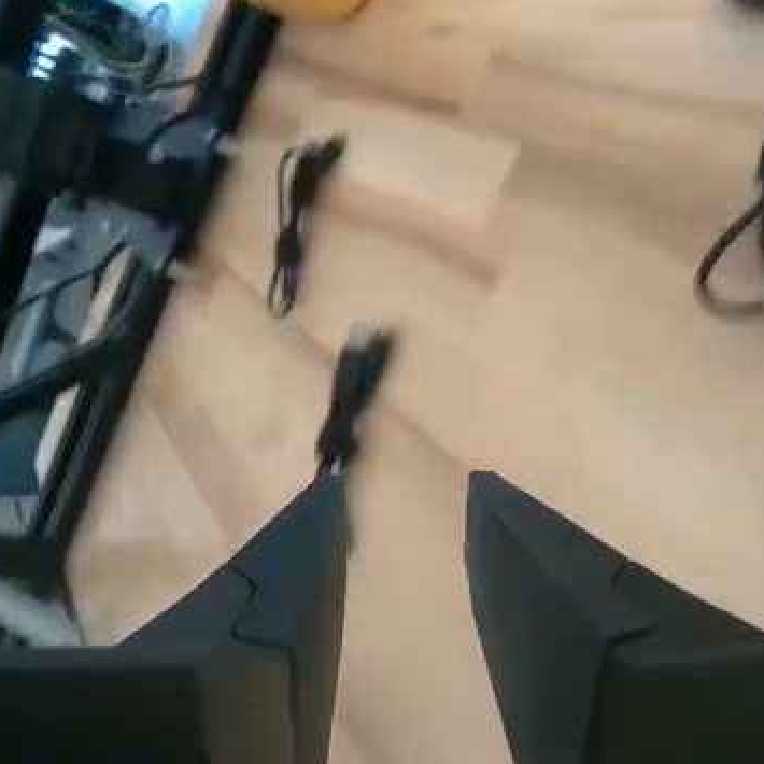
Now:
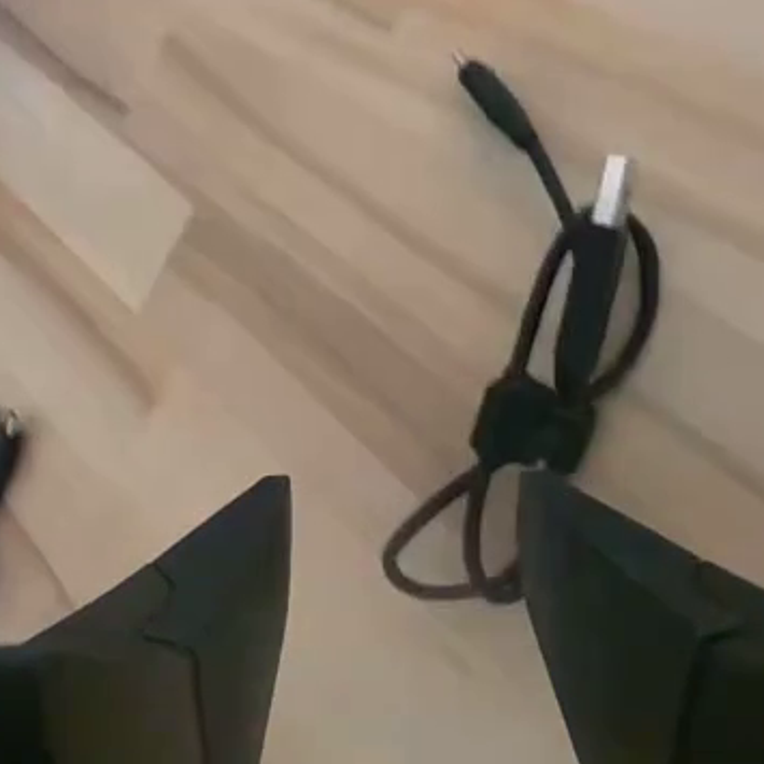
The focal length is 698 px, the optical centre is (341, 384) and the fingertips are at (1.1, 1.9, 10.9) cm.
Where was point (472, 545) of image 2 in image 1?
out of view
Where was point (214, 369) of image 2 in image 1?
[543, 245]
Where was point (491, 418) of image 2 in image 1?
out of view
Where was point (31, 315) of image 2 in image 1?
[395, 258]
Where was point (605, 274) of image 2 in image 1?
out of view
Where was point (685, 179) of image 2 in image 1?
out of view
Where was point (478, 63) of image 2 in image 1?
out of view
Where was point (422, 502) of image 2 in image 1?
[720, 236]
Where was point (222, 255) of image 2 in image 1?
[544, 169]
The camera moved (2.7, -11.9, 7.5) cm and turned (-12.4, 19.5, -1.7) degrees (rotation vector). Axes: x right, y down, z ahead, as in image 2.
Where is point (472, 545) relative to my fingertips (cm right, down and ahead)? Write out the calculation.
Match in image 1: out of view, so can't triangulate
Depth ≈ 16.6 cm
Right of the camera = (x − centre x) × depth ÷ focal length = (472 − 341) × 16.6 ÷ 698 = 3.1 cm
Down from the camera = (y − centre y) × depth ÷ focal length = (545 − 384) × 16.6 ÷ 698 = 3.8 cm
From the fingertips = (right, down, depth) − fingertips = (3.1, 3.8, 16.6) − (1.1, 1.9, 10.9) = (2.0, 1.9, 5.7) cm
Between the fingers? no
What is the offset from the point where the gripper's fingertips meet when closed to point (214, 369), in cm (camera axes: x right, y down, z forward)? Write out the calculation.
Match in image 1: (543, 245)
Lens distortion: small
Without the rotation = (543, 245) rotated by (12.4, -19.5, 1.7) degrees = (311, 89)
Disparity in y = 89 − 369 = -280 px
Pixels from centre = 89 − 384 = -295 px
Depth = (focal length × move down − pixels from centre × move ahead) ÷ disparity = (698 × (-11.9) − (-295) × 7.5) ÷ (-280) = (-8306.2 − (-2212.5)) ÷ (-280) = -6093.7 ÷ (-280) = 21.8 cm
Right of the camera = (x − centre x) × depth ÷ focal length = (214 − 341) × 21.8 ÷ 698 = -4.0 cm
Down from the camera = (y − centre y) × depth ÷ focal length = (369 − 384) × 21.8 ÷ 698 = -0.5 cm
From the fingertips = (right, down, depth) − fingertips = (-4.0, -0.5, 21.8) − (1.1, 1.9, 10.9) = (-5.1, -2.4, 10.9) cm
Between the fingers? no
